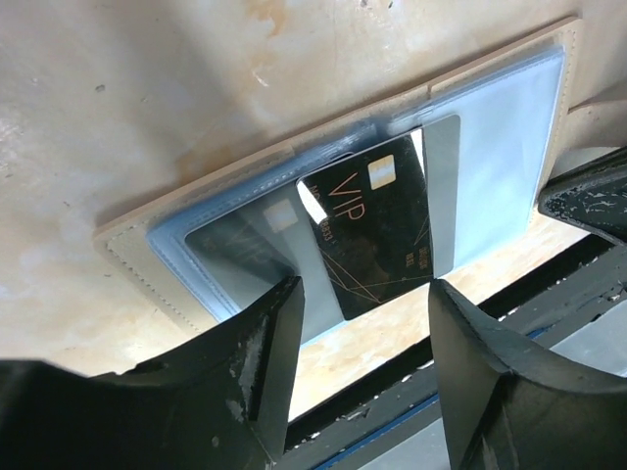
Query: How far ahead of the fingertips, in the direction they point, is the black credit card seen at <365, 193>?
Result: About 0.6 inches.
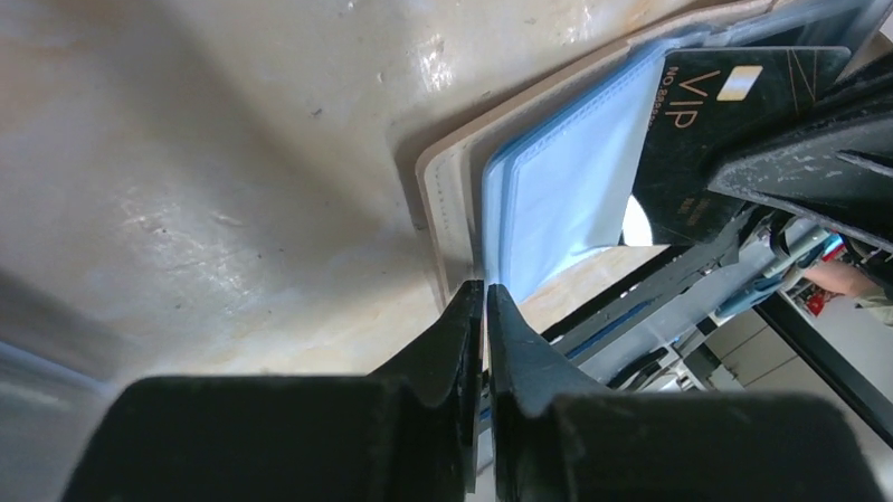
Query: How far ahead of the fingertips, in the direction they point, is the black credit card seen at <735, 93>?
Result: About 1.5 inches.
